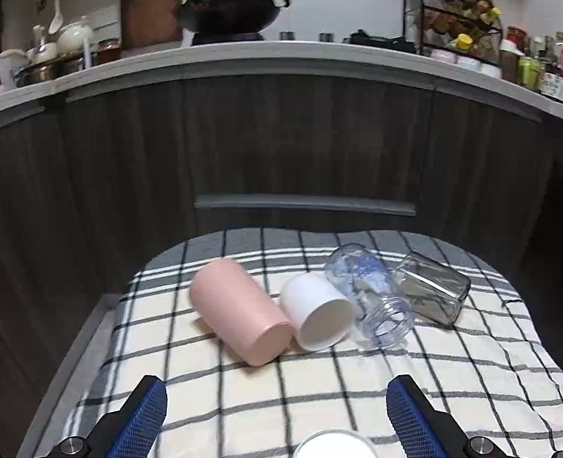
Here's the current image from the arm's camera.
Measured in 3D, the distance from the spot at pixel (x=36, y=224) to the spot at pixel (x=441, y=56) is 50.4 inches.
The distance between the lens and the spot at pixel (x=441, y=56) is 35.0 inches.
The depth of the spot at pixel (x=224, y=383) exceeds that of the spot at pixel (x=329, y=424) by 1.5 inches.
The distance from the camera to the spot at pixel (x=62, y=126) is 28.9 inches.
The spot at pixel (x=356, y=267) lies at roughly 14.0 inches from the camera.
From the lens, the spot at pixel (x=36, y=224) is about 26.1 inches away.
